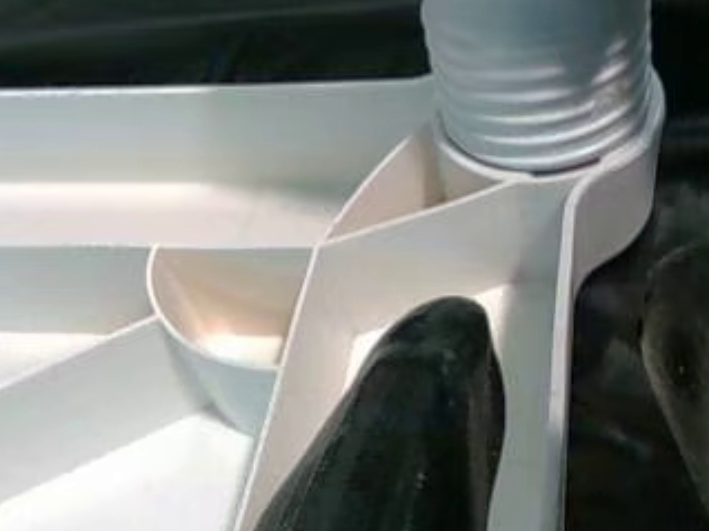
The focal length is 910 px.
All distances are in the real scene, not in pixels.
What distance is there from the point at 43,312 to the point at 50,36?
12.4 centimetres

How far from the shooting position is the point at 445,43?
0.184 meters

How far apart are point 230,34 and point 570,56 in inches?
5.88

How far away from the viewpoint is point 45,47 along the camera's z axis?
0.310m

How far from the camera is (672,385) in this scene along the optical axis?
0.092 meters

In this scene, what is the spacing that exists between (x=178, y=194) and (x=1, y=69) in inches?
3.41

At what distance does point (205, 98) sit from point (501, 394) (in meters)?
0.171

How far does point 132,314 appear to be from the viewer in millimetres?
221

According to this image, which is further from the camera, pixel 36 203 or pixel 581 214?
pixel 36 203

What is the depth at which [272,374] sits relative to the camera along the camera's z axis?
0.612 ft

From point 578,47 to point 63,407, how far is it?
132 millimetres

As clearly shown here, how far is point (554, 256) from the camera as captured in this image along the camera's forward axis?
0.645ft

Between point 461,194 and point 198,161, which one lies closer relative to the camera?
point 461,194

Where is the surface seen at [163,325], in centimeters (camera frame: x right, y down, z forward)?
(-4.0, 1.2, 20.1)

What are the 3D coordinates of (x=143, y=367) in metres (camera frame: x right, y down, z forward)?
(-0.045, 0.022, 0.206)

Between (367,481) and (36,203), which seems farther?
(36,203)

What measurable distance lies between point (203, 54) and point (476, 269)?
0.450 feet

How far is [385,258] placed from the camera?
198 mm

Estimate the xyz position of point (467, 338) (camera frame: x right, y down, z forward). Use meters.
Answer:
(0.011, 0.007, 0.089)

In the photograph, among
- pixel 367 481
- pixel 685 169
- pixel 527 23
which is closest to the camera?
pixel 367 481

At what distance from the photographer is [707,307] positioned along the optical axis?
0.268ft

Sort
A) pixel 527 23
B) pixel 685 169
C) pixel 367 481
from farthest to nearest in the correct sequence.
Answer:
1. pixel 685 169
2. pixel 527 23
3. pixel 367 481

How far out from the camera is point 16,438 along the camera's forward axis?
0.679 ft
